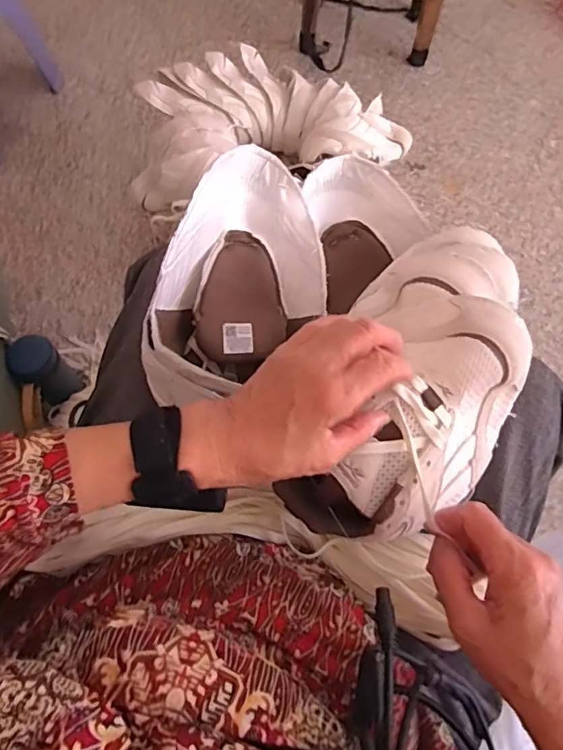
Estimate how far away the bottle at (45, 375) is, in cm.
81.8
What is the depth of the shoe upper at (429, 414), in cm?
40.5
